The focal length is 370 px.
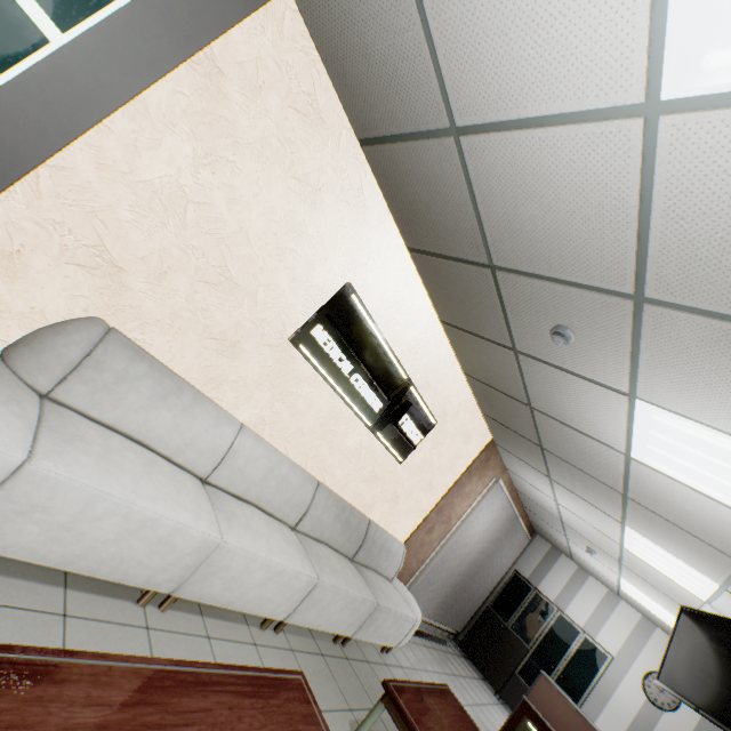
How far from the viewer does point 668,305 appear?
1963 mm

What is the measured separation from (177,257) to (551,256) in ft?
7.91

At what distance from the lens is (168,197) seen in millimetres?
2275

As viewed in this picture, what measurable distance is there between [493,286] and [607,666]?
8738 mm

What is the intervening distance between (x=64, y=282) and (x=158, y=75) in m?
1.28

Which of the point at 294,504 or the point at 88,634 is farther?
the point at 294,504

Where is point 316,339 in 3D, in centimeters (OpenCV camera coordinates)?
(-43, -23, 323)

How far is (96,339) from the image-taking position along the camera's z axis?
7.13ft

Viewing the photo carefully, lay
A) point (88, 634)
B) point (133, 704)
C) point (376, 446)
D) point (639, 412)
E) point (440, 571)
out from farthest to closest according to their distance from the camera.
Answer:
point (440, 571)
point (376, 446)
point (639, 412)
point (88, 634)
point (133, 704)

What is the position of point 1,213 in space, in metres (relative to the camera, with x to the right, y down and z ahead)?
(-1.88, -0.79, 1.89)

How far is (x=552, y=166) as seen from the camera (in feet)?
6.05

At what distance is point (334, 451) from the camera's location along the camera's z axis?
157 inches

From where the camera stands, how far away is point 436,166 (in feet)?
7.92

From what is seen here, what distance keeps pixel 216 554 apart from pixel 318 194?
105 inches

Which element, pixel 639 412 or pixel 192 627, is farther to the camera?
pixel 639 412

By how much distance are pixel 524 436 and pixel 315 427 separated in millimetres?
2961

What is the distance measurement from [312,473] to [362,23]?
12.0 feet

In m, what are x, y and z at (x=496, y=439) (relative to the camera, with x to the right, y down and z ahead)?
(2.12, 1.19, 5.92)

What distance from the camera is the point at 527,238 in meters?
2.31

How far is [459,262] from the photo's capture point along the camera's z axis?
3.04 metres

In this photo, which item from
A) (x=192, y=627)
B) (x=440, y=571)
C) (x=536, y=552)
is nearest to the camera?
(x=192, y=627)

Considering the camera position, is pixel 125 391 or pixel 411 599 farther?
pixel 411 599

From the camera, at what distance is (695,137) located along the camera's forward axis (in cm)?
136
